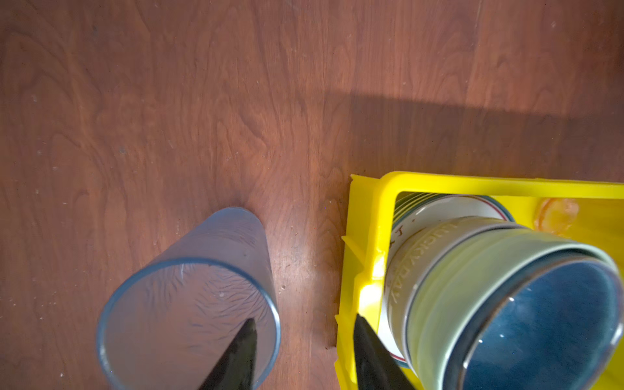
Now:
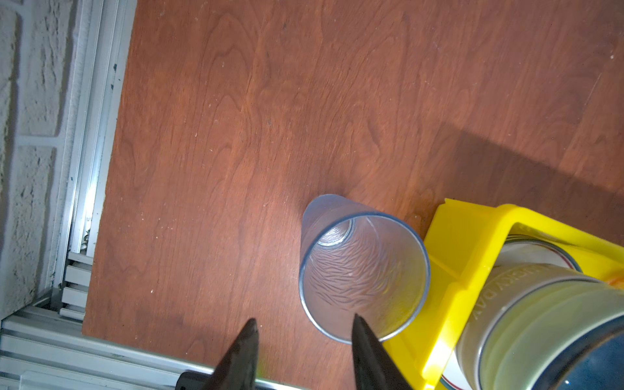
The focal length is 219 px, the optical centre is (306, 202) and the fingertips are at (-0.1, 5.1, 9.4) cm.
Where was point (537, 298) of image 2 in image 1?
[441, 267]
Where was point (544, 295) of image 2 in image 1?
[447, 264]
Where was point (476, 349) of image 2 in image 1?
[401, 331]
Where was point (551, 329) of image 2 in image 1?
[458, 298]
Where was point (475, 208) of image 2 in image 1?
[370, 182]
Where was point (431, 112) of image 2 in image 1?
[310, 83]
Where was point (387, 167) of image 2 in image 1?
[280, 159]
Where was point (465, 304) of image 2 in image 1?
[373, 294]
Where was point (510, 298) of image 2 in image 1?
[420, 273]
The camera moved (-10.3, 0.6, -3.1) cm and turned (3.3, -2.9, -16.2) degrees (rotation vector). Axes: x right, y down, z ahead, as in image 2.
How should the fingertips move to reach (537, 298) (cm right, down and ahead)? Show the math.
In image 1: (441, 267)
Lens distortion: small
With the camera's turn undone = (441, 267) rotated by (-3.3, 2.9, 16.2) degrees = (433, 322)
Parallax in x = 433 - 537 = -104 px
Pixels from centre = 433 - 306 = 127 px
Depth = (focal length * move right - pixels from centre * move ahead) / parallax = (219 * (-10.3) - 127 * (-3.1)) / (-104) = (-2255.7 - (-393.7)) / (-104) = -1862 / (-104) = 17.9 cm
Right of the camera ~ 18.9 cm
Down from the camera ~ 7.3 cm
From the fingertips = (right, down, depth) - fingertips = (18.9, 7.3, 17.9) - (-0.1, 5.1, 9.4) = (19.0, 2.2, 8.5) cm
If I closed now, would that point be between the fingertips? no
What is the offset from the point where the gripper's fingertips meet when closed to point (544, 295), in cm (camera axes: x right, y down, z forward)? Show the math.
In image 1: (447, 264)
Lens distortion: small
With the camera's turn undone = (447, 264) rotated by (-3.3, 2.9, 16.2) degrees = (440, 321)
Parallax in x = 440 - 544 = -104 px
Pixels from centre = 440 - 306 = 134 px
Depth = (focal length * move right - pixels from centre * move ahead) / parallax = (219 * (-10.3) - 134 * (-3.1)) / (-104) = (-2255.7 - (-415.4)) / (-104) = -1840.3 / (-104) = 17.7 cm
Right of the camera ~ 19.3 cm
Down from the camera ~ 7.0 cm
From the fingertips = (right, down, depth) - fingertips = (19.3, 7.0, 17.7) - (-0.1, 5.1, 9.4) = (19.4, 1.9, 8.3) cm
If I closed now, would that point be between the fingertips? no
